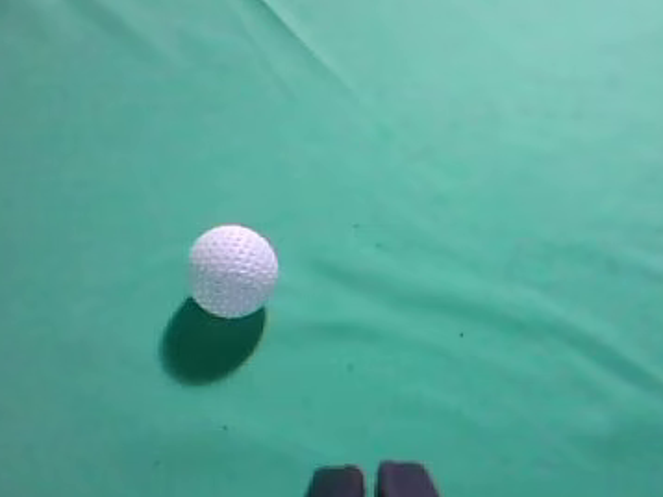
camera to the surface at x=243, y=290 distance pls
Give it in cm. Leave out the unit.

37.9

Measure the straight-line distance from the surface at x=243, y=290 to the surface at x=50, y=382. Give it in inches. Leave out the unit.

3.5

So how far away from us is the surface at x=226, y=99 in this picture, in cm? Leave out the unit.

50.5

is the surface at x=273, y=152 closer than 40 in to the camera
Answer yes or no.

Yes

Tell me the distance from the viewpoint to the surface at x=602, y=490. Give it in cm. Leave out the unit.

35.0

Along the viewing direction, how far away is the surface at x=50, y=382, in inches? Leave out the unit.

14.9

